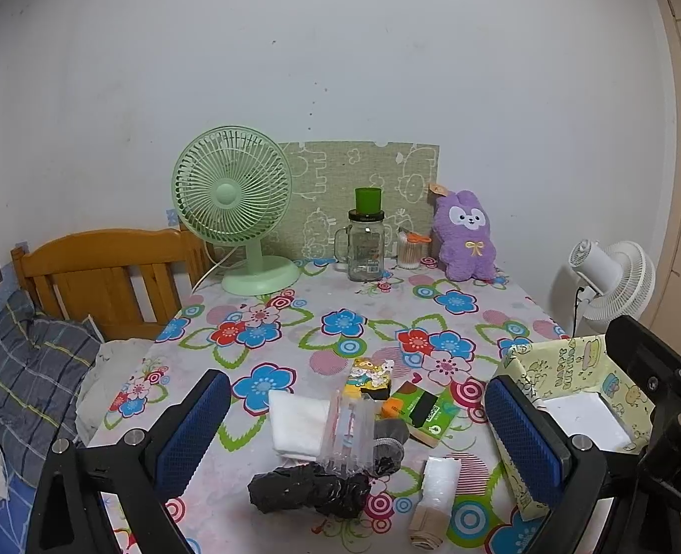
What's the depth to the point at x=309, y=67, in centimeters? I'd estimate 57.2 centimeters.
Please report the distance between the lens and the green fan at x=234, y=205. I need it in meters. Around 0.475 meters.
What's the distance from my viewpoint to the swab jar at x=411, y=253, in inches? The swab jar at x=411, y=253 sits about 26.7 inches away.
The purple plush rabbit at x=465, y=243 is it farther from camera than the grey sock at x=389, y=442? yes
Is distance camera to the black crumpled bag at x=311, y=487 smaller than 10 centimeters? no
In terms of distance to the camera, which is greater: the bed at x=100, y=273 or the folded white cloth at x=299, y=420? The bed lies farther out.
